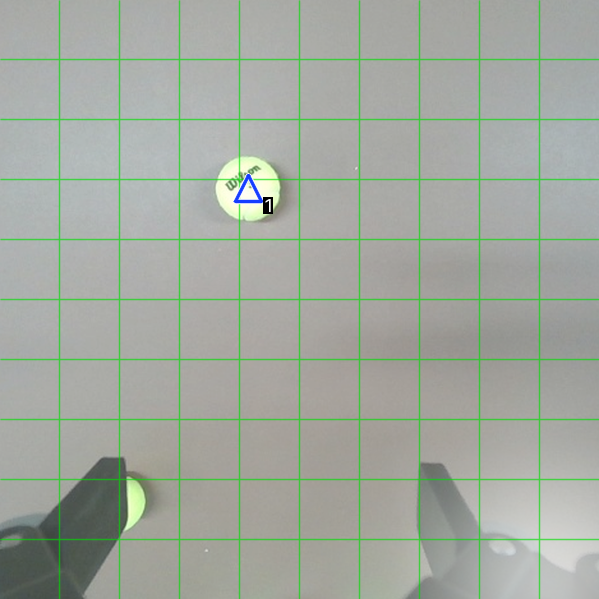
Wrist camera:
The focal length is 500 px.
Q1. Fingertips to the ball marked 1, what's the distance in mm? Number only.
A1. 391

